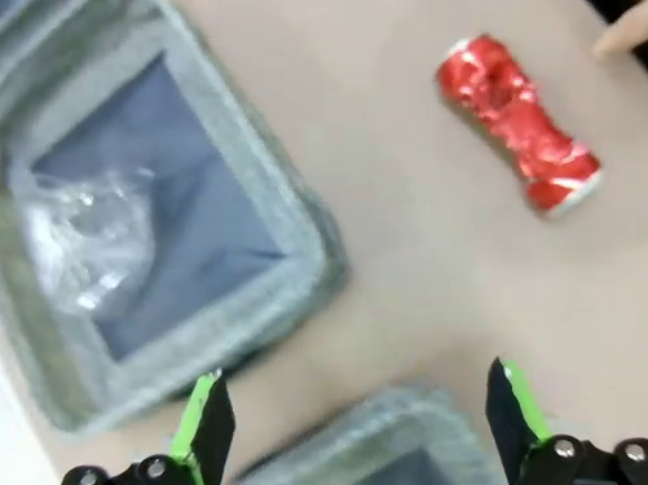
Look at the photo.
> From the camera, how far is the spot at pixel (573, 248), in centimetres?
Roughly 29.6 cm.
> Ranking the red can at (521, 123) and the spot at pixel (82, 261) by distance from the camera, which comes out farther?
The spot at pixel (82, 261).
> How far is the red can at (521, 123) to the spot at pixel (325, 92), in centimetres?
Roughly 14.6 cm.
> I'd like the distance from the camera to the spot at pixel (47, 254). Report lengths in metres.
Roughly 0.345 m.
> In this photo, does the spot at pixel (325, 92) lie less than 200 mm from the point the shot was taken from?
No.
